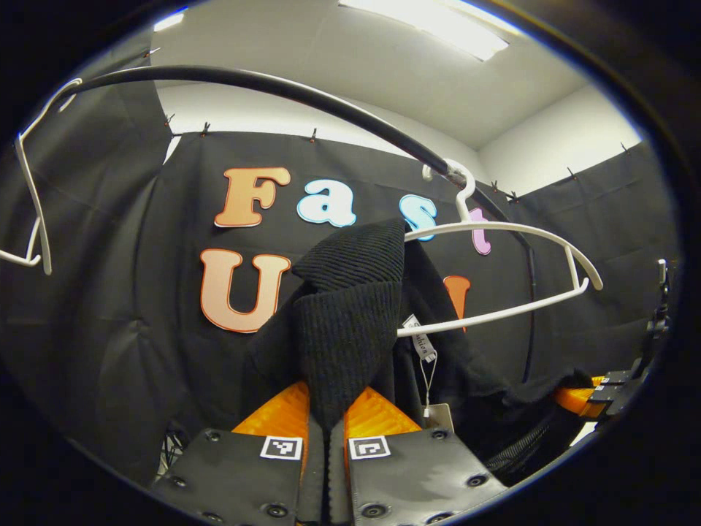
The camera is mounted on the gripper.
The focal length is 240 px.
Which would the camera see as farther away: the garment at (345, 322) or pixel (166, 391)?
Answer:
pixel (166, 391)
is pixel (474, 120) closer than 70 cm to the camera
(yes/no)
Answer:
no
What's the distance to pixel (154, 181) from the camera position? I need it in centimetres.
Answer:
69.2 cm
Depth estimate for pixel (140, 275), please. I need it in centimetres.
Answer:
62.2 cm
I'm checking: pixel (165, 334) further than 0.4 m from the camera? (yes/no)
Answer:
yes
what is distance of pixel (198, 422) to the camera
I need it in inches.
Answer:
24.5 in
